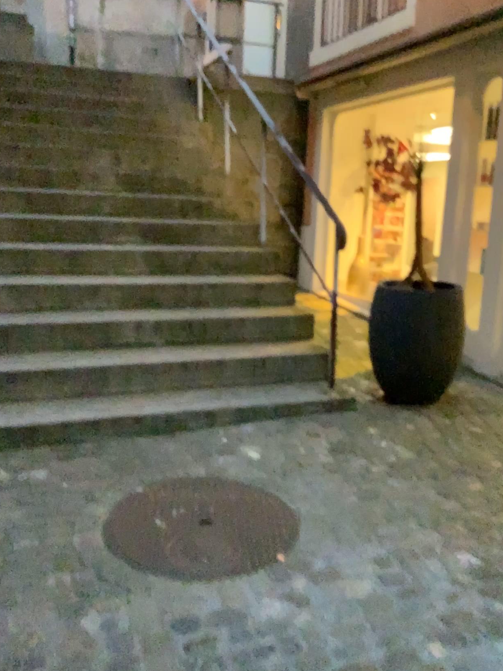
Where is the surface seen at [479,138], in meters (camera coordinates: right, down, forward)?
(1.53, -1.32, 4.34)

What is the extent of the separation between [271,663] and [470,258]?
3217 mm

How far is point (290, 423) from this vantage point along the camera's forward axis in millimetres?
3463

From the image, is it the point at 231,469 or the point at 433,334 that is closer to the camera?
the point at 231,469

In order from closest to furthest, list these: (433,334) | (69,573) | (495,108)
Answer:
(69,573)
(433,334)
(495,108)

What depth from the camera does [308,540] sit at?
2443mm

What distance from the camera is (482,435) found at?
340 centimetres

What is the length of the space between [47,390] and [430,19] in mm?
3610

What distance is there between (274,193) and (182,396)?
1.81 meters

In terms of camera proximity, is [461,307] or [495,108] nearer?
[461,307]

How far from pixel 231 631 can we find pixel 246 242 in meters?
3.16

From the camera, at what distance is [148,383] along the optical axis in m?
3.58

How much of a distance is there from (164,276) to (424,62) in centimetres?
239

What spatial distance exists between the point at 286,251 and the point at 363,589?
2816 millimetres

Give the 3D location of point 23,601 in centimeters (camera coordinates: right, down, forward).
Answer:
(-69, 80, 203)

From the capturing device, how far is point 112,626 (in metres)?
1.94

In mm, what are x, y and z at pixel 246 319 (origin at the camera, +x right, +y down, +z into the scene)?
(-28, -101, 4137)

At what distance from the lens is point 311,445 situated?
10.6 feet

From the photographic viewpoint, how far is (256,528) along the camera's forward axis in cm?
252

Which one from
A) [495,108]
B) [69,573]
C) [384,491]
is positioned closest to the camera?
[69,573]

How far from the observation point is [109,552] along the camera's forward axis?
90.8 inches

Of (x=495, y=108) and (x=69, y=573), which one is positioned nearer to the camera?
(x=69, y=573)

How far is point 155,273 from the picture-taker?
4226mm
